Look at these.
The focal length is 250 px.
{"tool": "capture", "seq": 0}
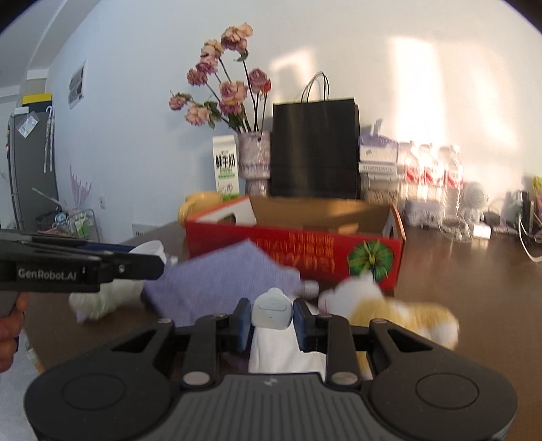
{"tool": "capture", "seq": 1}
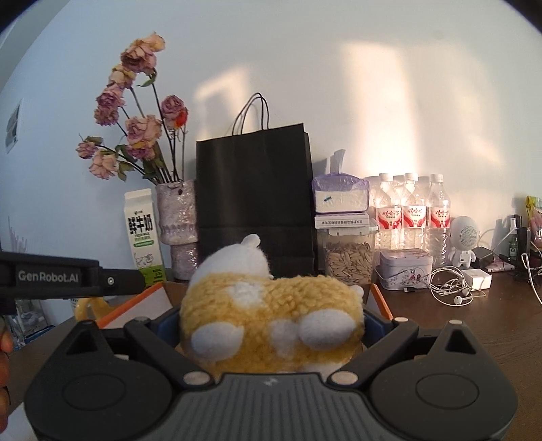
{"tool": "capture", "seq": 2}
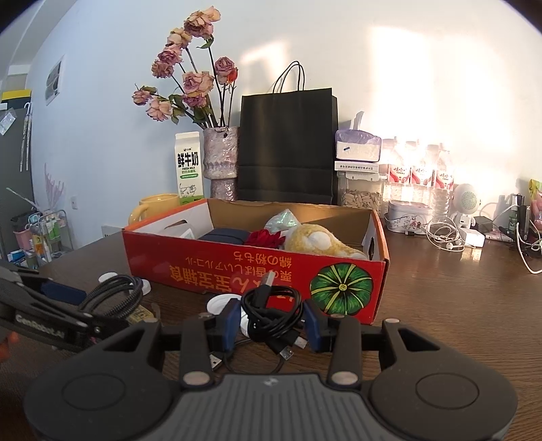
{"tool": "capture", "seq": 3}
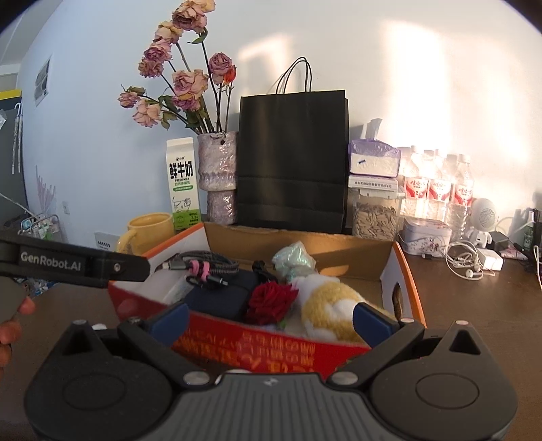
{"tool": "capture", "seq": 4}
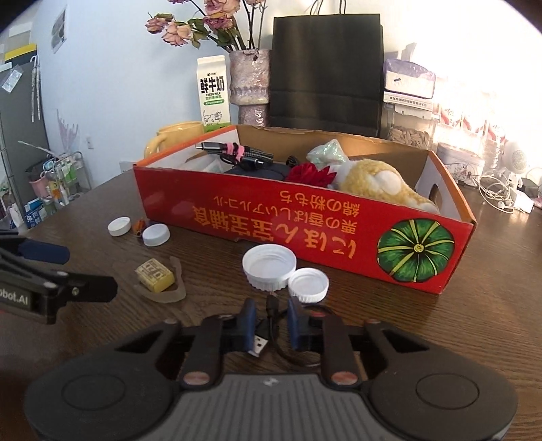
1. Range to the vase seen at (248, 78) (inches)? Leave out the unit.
19.9
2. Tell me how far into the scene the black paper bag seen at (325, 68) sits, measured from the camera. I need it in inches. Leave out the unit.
17.2
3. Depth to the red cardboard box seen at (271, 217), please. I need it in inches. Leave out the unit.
7.9
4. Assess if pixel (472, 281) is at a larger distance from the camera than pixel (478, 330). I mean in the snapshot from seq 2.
yes
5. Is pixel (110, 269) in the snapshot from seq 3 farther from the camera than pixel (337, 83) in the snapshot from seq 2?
no
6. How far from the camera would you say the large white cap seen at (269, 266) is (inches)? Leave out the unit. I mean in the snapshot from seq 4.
7.5
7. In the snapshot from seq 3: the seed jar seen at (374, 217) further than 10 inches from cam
yes
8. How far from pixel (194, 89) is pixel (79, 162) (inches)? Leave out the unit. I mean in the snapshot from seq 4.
48.2
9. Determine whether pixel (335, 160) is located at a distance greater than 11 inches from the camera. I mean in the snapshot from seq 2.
yes
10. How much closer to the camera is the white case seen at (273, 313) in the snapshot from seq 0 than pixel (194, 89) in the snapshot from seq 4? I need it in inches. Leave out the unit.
23.3
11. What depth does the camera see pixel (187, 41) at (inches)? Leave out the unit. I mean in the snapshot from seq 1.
22.0
